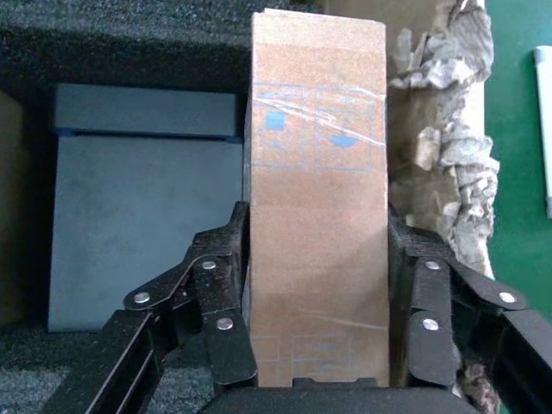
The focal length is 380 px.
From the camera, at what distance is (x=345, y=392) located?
2.70 inches

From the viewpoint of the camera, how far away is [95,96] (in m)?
0.330

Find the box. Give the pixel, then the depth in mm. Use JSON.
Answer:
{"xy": [317, 103], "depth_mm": 143}

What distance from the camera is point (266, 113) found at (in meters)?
0.141

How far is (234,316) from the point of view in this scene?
0.306 feet

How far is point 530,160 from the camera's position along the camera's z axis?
3.747 ft

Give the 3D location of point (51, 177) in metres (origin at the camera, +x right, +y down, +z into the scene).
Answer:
(-0.247, -0.033, 0.423)

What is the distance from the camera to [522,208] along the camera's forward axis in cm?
113.2

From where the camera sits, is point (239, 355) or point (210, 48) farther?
point (210, 48)

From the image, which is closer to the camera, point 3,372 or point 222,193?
point 3,372

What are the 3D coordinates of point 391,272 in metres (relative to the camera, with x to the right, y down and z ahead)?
(0.043, 0.025, 0.138)

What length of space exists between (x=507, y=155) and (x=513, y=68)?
278mm

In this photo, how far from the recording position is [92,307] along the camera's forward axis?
34.0 centimetres

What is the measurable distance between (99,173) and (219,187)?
107 mm

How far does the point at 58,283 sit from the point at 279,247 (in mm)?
284

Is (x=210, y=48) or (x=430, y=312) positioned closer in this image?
(x=430, y=312)

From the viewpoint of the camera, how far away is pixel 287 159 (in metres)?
0.140

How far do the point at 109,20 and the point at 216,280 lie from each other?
23.3 cm
